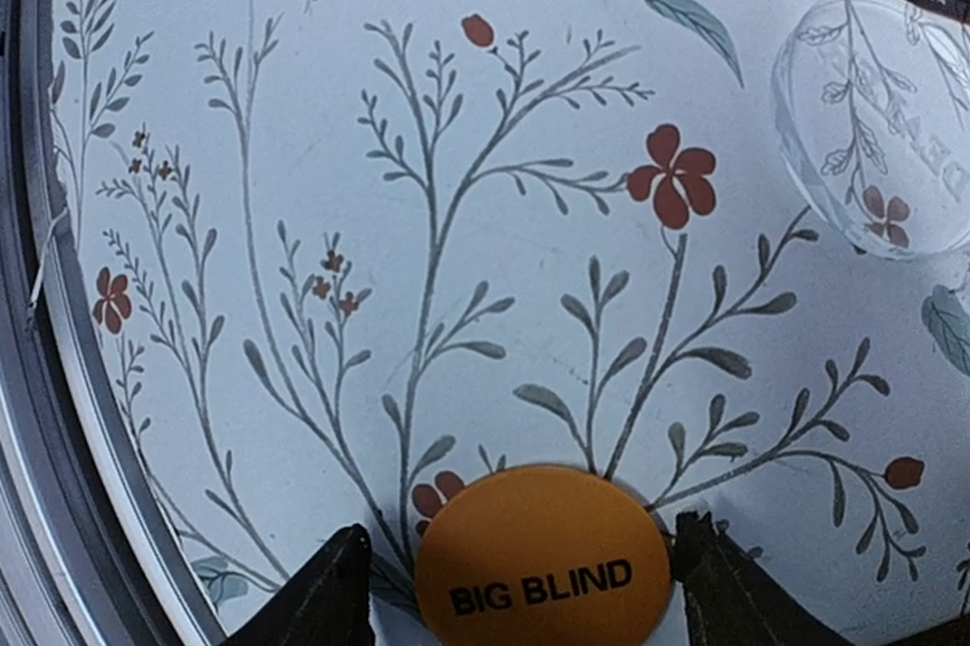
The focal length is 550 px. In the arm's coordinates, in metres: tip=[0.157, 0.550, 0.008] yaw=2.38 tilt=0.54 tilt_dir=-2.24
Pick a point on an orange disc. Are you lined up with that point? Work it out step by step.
Orange disc: at (541, 564)
Going straight down, the gripper lands at: (524, 553)
Offset right in the image ≈ 0.003 m
Offset up in the image ≈ -0.002 m
Image right, in the arm's axes = (cos(yaw), sin(yaw)) = (cos(2.38), sin(2.38)) = (-0.724, 0.690)
Image up, in the arm's axes = (-sin(yaw), cos(yaw)) = (-0.690, -0.724)
Move = offset right × image right + offset up × image up = 0.003 × (-0.724, 0.690) + (-0.002) × (-0.690, -0.724) = (-0.001, 0.004) m
New position = tip + move = (0.157, 0.550) + (-0.001, 0.004) = (0.156, 0.554) m
Length of the move = √((-0.001)² + 0.004²) = 0.004 m
Lined up (within 0.02 m)? 0.004 < 0.02, so yes
